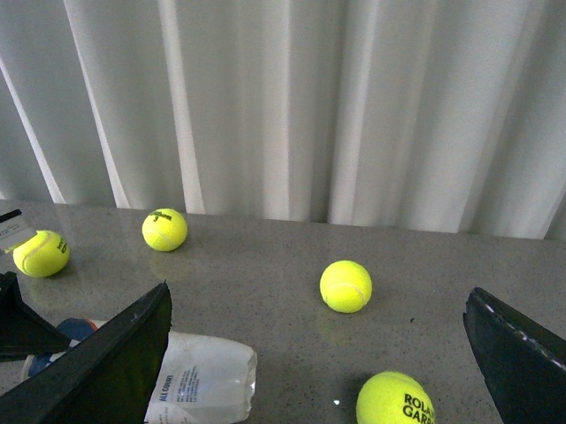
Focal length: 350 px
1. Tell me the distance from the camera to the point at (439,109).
555 mm
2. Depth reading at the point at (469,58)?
507 mm
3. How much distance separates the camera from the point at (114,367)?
73 mm
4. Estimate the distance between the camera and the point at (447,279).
531 mm
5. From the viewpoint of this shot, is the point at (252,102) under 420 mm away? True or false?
false
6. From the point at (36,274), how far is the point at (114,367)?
533 mm
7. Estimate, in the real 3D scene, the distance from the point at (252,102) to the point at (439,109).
299 mm
